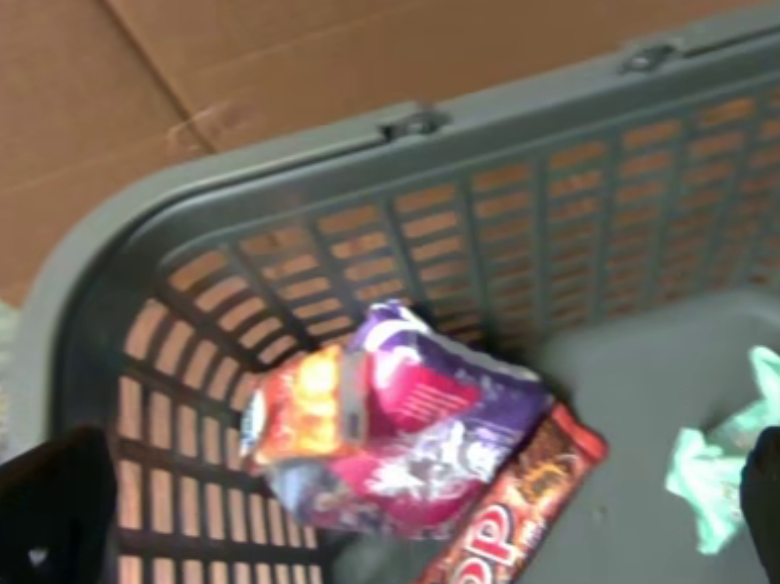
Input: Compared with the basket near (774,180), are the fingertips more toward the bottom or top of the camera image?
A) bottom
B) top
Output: A)
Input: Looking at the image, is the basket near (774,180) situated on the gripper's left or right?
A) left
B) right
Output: B)
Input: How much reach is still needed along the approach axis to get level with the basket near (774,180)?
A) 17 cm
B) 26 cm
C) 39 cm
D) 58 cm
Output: B)
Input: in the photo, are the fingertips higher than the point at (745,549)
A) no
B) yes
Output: B)
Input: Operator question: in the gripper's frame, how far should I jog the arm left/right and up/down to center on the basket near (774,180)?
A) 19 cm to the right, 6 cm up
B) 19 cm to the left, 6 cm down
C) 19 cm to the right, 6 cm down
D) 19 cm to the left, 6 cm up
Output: C)
